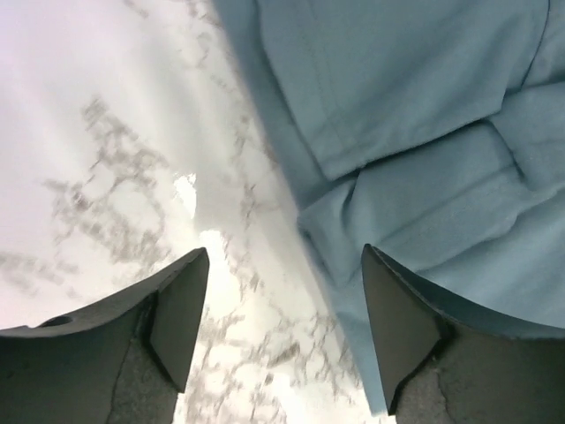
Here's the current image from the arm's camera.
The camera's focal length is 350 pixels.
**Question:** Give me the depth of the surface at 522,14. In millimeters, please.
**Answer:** 168

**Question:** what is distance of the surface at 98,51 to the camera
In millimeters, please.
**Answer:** 166

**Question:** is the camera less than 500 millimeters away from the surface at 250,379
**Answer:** yes

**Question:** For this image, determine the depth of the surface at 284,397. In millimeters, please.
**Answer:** 239

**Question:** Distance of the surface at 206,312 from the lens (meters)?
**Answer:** 0.213

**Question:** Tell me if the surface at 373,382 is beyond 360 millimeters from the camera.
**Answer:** no

